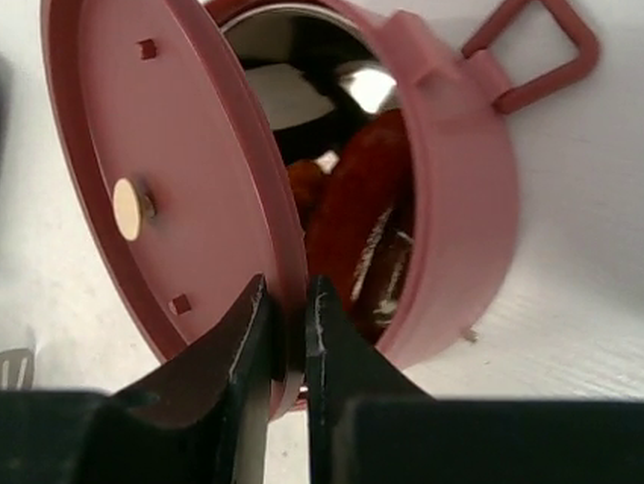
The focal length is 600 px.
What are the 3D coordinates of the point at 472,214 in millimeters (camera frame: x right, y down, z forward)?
(45, -8, 179)

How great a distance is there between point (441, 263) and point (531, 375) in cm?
6.8

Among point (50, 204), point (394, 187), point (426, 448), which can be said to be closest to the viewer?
point (426, 448)

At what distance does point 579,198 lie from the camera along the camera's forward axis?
0.637 ft

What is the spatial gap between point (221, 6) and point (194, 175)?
0.07 meters

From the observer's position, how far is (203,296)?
0.19 m

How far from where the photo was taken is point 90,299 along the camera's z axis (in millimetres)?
396

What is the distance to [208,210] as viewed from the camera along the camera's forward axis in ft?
0.54

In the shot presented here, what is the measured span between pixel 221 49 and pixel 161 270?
0.362ft

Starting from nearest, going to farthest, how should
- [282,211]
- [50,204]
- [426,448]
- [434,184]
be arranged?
[426,448]
[282,211]
[434,184]
[50,204]

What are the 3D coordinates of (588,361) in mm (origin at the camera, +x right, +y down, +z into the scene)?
(88, 39, 196)

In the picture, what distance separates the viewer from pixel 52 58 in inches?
7.60

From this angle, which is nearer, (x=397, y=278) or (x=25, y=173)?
(x=397, y=278)

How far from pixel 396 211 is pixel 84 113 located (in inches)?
4.62

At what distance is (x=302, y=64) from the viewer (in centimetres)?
24.2

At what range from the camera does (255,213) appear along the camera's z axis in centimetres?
12.0

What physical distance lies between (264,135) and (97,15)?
0.296 feet

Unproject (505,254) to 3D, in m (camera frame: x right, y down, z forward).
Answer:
(0.063, 0.004, 0.205)

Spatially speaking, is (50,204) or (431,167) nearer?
(431,167)

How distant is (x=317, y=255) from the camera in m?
0.22

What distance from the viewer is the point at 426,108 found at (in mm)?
162

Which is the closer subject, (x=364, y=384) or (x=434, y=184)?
(x=364, y=384)

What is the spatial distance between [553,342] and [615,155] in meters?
0.07
